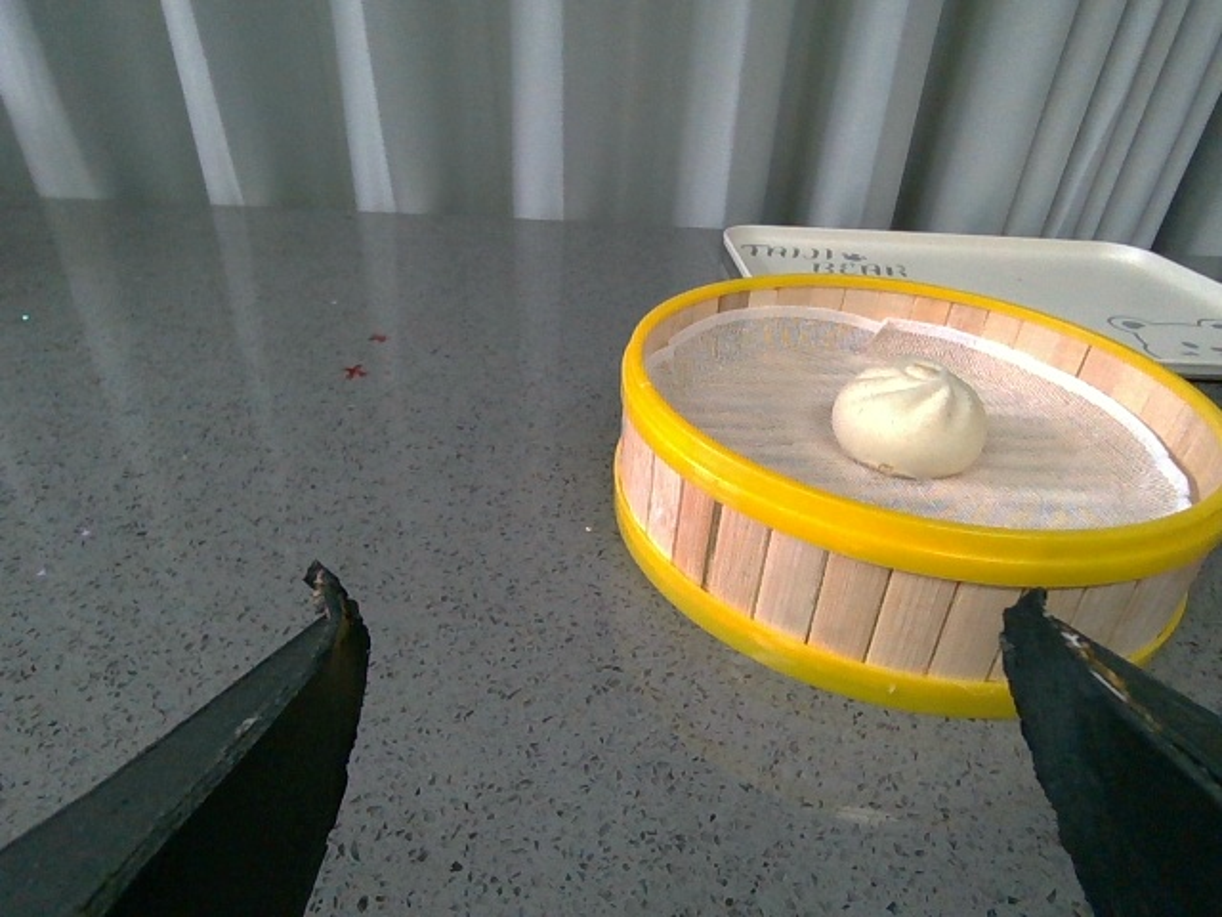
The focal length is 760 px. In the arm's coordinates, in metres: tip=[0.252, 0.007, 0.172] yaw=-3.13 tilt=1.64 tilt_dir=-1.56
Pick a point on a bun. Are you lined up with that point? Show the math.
Bun: at (911, 417)
Going straight down, the gripper lands: below the image
Offset right in the image ≈ 0.106 m
Offset up in the image ≈ 0.182 m
Image right, in the arm's axes = (cos(yaw), sin(yaw)) = (cos(-3.13), sin(-3.13)) = (-1.000, -0.012)
Image up, in the arm's axes = (-sin(yaw), cos(yaw)) = (0.012, -1.000)
Move = offset right × image right + offset up × image up = 0.106 × (-1.000, -0.012) + 0.182 × (0.012, -1.000) = (-0.104, -0.183) m
Target = tip + move = (0.252, 0.007) + (-0.104, -0.183) = (0.148, -0.176) m
Length of the move = √((-0.104)² + (-0.183)²) = 0.210 m
Lined up (within 0.02 m)? 0.210 ≥ 0.02, so no
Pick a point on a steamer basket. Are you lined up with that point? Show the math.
Steamer basket: at (823, 572)
Going straight down, the gripper lands: below the image
Offset right in the image ≈ 0.055 m
Offset up in the image ≈ 0.103 m
Image right, in the arm's axes = (cos(yaw), sin(yaw)) = (cos(-3.13), sin(-3.13)) = (-1.000, -0.012)
Image up, in the arm's axes = (-sin(yaw), cos(yaw)) = (0.012, -1.000)
Move = offset right × image right + offset up × image up = 0.055 × (-1.000, -0.012) + 0.103 × (0.012, -1.000) = (-0.054, -0.104) m
Target = tip + move = (0.252, 0.007) + (-0.054, -0.104) = (0.198, -0.097) m
Length of the move = √((-0.054)² + (-0.104)²) = 0.117 m
Lined up (within 0.02 m)? 0.117 ≥ 0.02, so no
